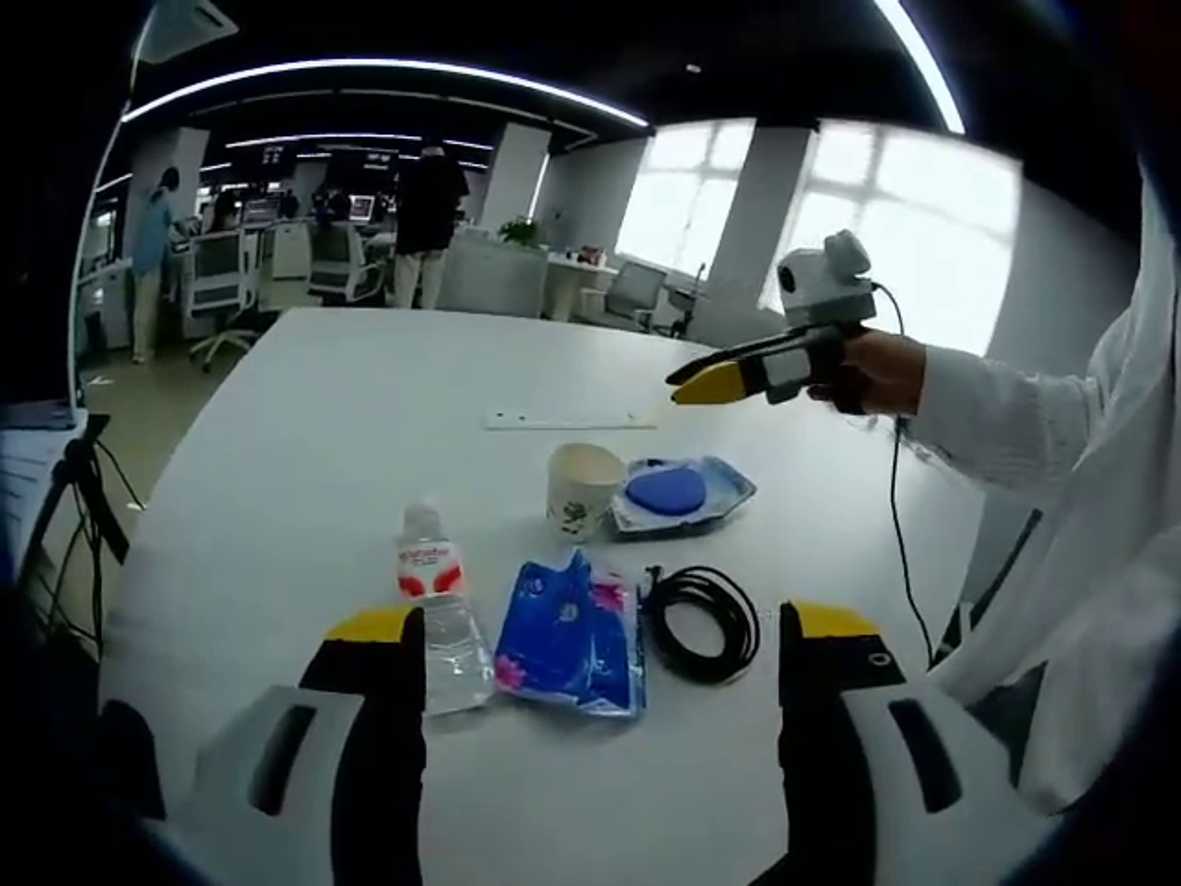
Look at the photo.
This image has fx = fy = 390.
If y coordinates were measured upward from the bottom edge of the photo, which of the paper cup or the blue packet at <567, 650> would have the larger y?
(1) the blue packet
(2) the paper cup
(2)
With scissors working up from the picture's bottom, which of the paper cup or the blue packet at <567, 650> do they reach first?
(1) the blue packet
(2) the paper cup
(1)
